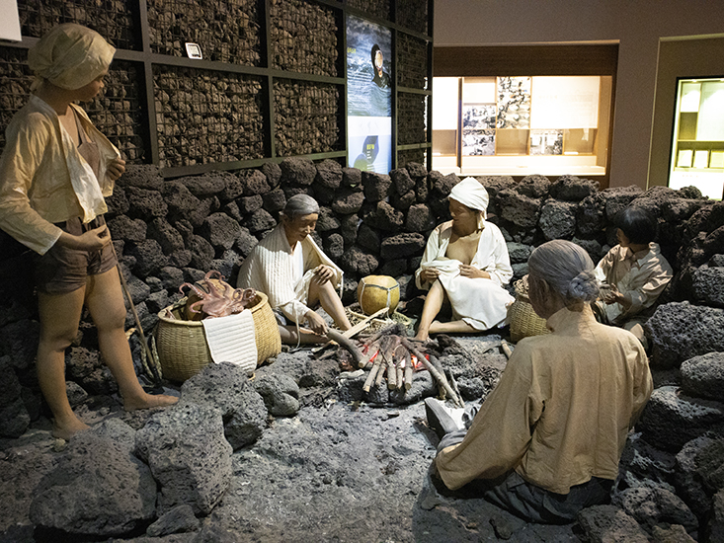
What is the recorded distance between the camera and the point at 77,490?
8.48 ft

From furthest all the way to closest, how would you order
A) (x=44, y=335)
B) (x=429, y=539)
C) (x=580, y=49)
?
(x=580, y=49), (x=44, y=335), (x=429, y=539)

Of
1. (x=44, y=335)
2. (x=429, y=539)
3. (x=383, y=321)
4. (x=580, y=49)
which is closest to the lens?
(x=429, y=539)

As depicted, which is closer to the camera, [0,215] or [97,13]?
[0,215]

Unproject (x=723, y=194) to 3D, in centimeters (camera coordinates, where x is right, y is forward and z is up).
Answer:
(564, 929, 119)

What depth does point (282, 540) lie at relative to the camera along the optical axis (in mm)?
2736

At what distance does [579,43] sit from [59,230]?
26.9 feet

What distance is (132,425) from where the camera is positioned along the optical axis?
3.43 m

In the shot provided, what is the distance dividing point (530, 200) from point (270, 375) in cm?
358

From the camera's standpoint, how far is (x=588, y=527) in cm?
261

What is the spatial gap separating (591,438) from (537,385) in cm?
40

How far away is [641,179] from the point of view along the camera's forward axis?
9.10 meters

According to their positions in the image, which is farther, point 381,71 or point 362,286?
point 381,71

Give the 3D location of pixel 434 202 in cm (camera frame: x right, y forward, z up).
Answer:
(79, 654, 76)

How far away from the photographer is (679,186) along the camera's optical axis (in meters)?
9.55

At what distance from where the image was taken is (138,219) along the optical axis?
4222 mm

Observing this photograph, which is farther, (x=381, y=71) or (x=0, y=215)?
(x=381, y=71)

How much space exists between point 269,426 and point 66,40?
8.07 ft

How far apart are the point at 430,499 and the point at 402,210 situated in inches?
153

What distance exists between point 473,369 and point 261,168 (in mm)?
2574

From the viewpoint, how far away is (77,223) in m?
3.32

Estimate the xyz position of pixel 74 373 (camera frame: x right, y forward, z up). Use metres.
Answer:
(-1.85, 3.80, -0.66)

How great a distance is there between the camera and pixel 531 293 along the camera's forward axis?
8.54 feet
